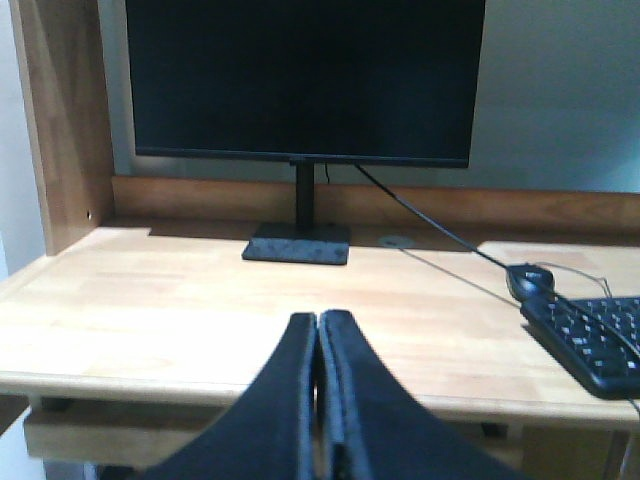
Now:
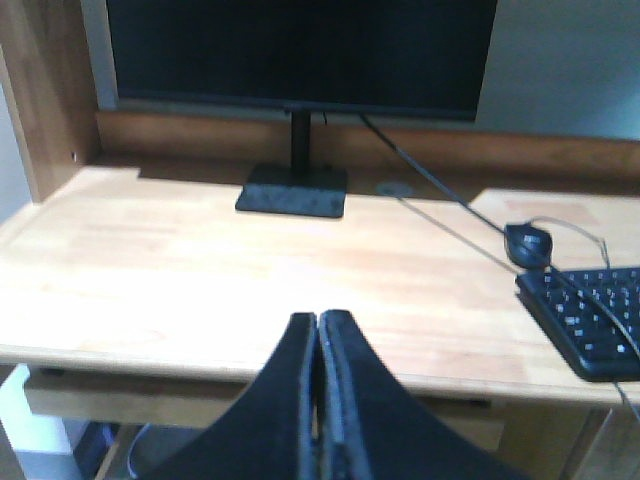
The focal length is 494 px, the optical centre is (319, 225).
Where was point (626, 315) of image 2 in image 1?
[633, 336]
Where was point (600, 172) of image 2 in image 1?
[595, 225]
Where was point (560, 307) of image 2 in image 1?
[566, 329]
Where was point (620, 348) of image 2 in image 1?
[631, 364]
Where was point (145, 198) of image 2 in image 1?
[155, 250]
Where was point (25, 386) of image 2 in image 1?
[25, 422]
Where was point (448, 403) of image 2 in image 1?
[461, 432]
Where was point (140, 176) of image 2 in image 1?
[151, 234]
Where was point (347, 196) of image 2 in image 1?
[351, 247]
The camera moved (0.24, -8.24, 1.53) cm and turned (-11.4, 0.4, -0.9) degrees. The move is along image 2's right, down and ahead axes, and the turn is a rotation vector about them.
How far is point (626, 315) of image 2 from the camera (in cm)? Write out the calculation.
Same point in image 1: (633, 336)
Lens distortion: small
Corrected for the turn = (633, 336) rotated by (11.4, -0.4, 0.9) degrees = (619, 240)
Parallax in y = 240 - 315 = -75 px
Pixels from centre = 240 - 225 = 15 px
Depth = (focal length * move down - pixels from centre * move ahead) / parallax = (494 * (-8.24) - 15 * 1.53) / (-75) = (-4070.56 - 22.95) / (-75) = -4093.51 / (-75) = 54.6 cm
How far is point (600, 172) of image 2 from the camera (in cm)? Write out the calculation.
Same point in image 1: (595, 225)
Lens distortion: small
Corrected for the turn = (595, 225) rotated by (11.4, -0.4, 0.9) degrees = (596, 130)
Parallax in y = 130 - 172 = -42 px
Pixels from centre = 130 - 225 = -95 px
Depth = (focal length * move down - pixels from centre * move ahead) / parallax = (494 * (-8.24) - (-95) * 1.53) / (-42) = (-4070.56 - (-145.35)) / (-42) = -3925.21 / (-42) = 93.5 cm
